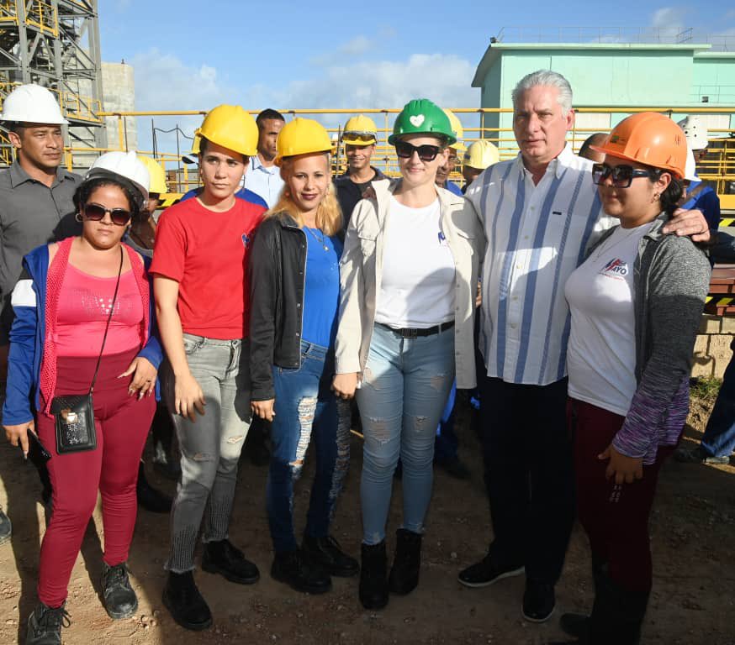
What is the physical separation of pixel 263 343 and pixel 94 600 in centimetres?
174

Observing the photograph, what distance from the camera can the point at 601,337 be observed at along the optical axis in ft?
7.22

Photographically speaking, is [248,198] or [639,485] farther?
[248,198]

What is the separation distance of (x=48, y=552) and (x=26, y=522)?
5.01 ft

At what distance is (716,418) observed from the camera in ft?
14.7

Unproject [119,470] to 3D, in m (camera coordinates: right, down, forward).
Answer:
(-1.19, 0.72, 2.72)

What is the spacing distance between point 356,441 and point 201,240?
2941 millimetres

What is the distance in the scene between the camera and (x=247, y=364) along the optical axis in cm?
280

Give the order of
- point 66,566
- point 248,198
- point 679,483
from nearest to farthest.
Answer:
point 66,566
point 248,198
point 679,483

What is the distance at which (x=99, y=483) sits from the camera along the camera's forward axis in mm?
2756

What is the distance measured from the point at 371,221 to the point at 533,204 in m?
0.76

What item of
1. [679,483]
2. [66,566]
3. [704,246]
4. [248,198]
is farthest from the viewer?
[679,483]

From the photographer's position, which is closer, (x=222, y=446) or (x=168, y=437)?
(x=222, y=446)

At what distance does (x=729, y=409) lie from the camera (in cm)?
441

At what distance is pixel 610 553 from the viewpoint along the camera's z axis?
7.48ft

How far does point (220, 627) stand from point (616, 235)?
2.61 m

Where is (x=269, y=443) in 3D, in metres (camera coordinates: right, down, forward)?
(-0.86, 1.06, 4.96)

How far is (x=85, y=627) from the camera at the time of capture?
2797 mm

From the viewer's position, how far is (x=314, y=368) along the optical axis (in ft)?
9.04

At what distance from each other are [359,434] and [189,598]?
2517 mm

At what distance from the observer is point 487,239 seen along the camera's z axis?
2.80m

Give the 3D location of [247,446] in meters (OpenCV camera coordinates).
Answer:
(-1.01, 1.04, 4.74)

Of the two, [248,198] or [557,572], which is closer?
[557,572]
